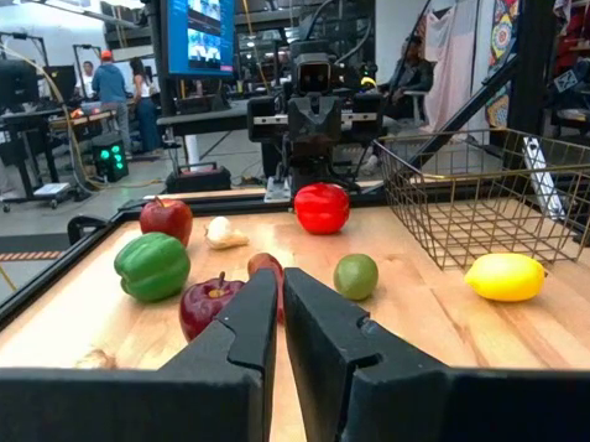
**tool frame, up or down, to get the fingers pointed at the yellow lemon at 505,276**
Go down.

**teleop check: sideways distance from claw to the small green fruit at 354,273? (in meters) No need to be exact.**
Estimate: 0.11 m right.

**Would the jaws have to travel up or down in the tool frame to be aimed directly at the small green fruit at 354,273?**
Go down.

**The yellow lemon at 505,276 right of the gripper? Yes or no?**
yes

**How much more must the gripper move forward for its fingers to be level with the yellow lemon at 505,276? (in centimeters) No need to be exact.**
Around 27 cm to go.

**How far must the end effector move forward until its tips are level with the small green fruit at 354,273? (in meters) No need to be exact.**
0.30 m.

